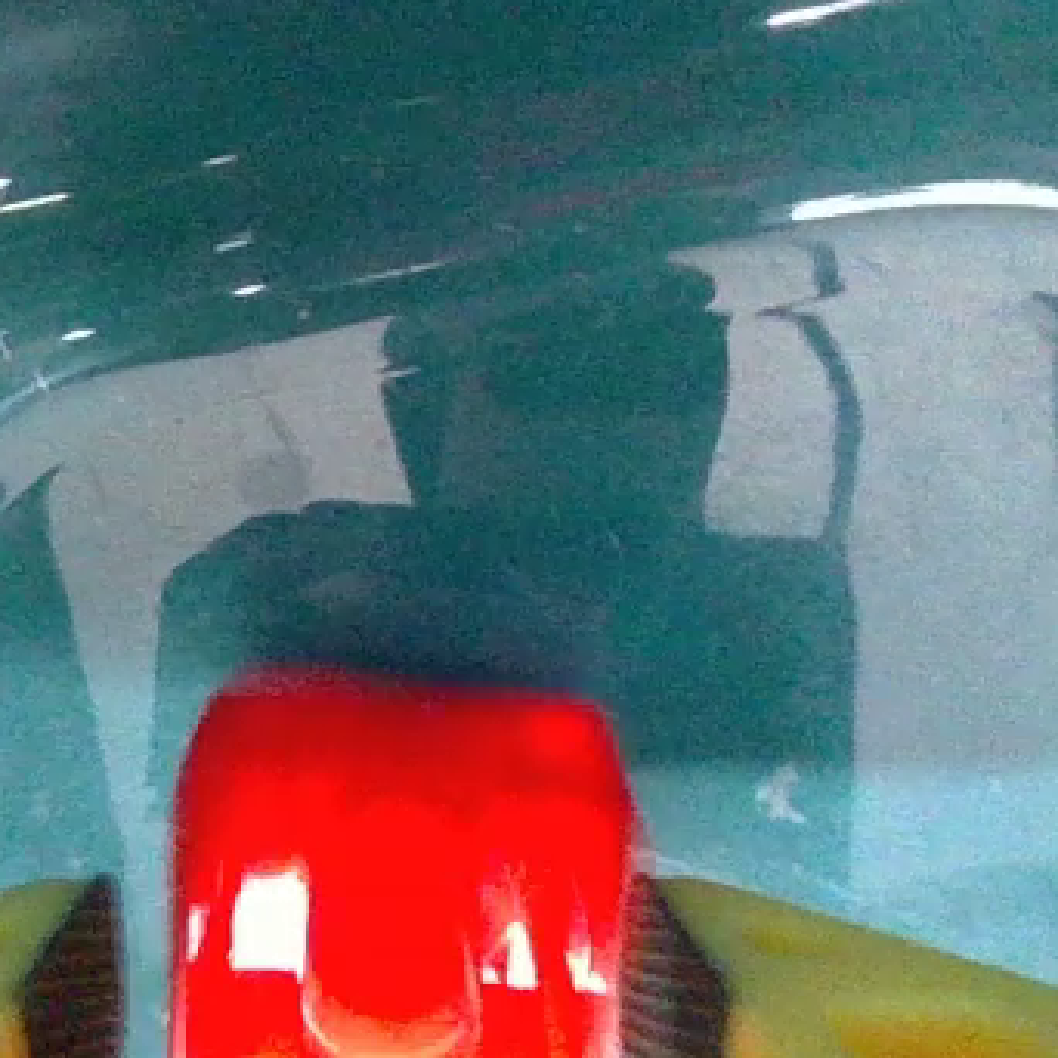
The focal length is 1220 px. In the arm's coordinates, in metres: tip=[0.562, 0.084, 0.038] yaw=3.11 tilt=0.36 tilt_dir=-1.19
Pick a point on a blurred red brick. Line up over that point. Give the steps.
Blurred red brick: pixel (403, 911)
Spot straight below the gripper: (369, 938)
Error right in the image ≈ 0.004 m
Error up in the image ≈ 0.007 m
Image right, in the arm's axes = (cos(yaw), sin(yaw)) = (cos(3.11), sin(3.11)) = (-1.000, 0.032)
Image up, in the arm's axes = (-sin(yaw), cos(yaw)) = (-0.032, -1.000)
Move = error right * image right + error up * image up = 0.004 * (-1.000, 0.032) + 0.007 * (-0.032, -1.000) = (-0.004, -0.007) m
Goal = tip + move = (0.562, 0.084) + (-0.004, -0.007) = (0.558, 0.077) m
Length of the move = sqrt((-0.004)^2 + (-0.007)^2) = 0.008 m
Lined up before the move (within 0.02 m)? 0.008 < 0.02, so yes
